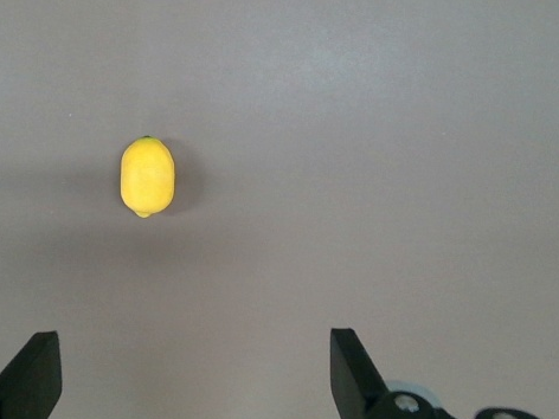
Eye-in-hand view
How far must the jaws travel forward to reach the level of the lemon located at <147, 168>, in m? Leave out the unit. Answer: 0.338
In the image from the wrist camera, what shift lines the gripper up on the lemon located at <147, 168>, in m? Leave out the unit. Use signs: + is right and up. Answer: -0.071, 0.024
